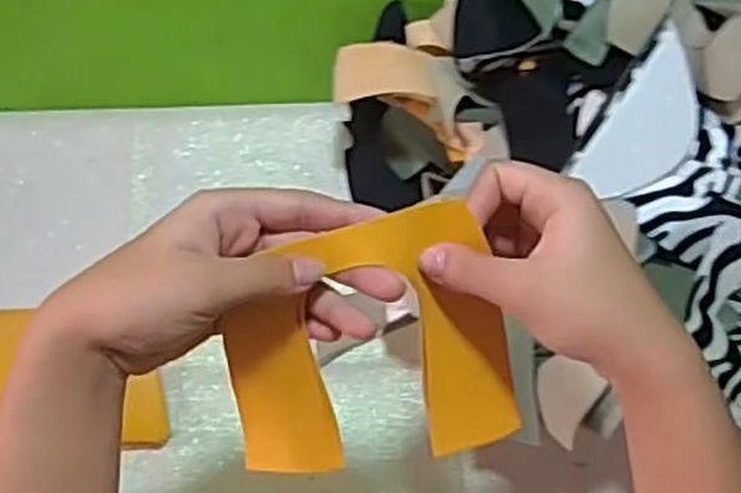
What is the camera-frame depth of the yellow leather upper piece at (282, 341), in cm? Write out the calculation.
Edges: (228, 371), (503, 320)
True size across the line of sight ≈ 12.8 cm
Size in the image = sqrt((503 - 228)^2 + (371 - 320)^2) = 280 px
Focal length ≈ 870 px
Distance = focal length * true size / size in the image = 870 * 12.8 / 280 = 39.8 cm
